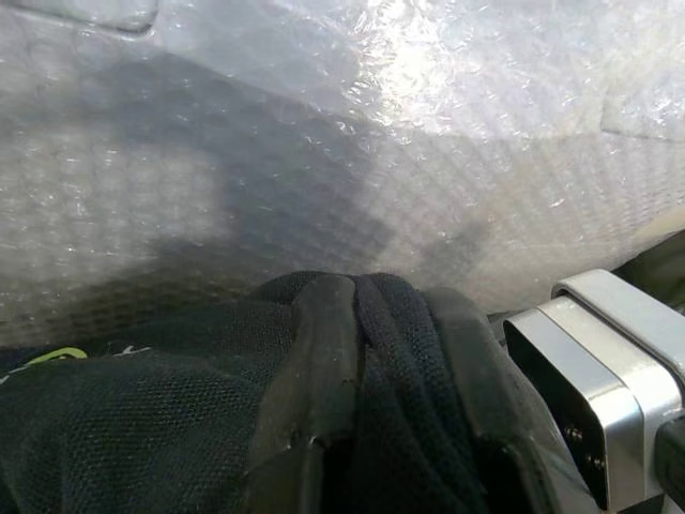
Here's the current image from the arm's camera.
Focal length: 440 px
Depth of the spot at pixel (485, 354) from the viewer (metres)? roughly 0.070 m
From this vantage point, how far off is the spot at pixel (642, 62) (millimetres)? roughly 146 mm
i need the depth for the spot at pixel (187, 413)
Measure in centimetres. roughly 9.1 cm
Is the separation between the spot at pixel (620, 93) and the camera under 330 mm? yep
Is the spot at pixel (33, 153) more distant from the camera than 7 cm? yep
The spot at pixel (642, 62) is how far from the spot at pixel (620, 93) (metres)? roughly 0.011 m
